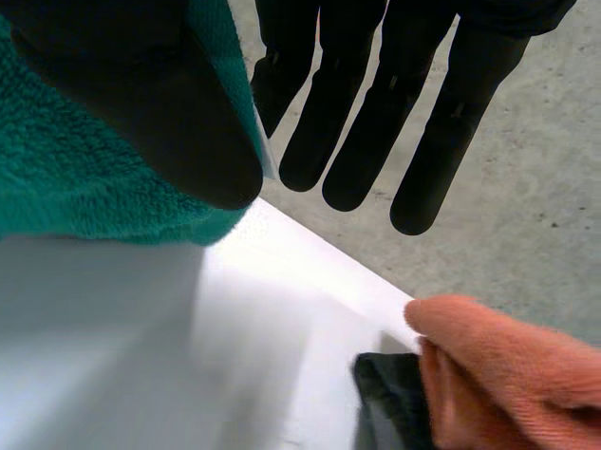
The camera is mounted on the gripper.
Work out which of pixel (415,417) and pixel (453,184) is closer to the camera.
Pixel (415,417)
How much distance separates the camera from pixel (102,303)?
22.7 cm
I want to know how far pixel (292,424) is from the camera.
23.5 cm
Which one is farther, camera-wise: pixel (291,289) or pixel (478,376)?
Pixel (291,289)
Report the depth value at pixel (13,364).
16.9 cm
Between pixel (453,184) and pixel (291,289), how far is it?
30.9 cm
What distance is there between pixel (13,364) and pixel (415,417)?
21.9 cm
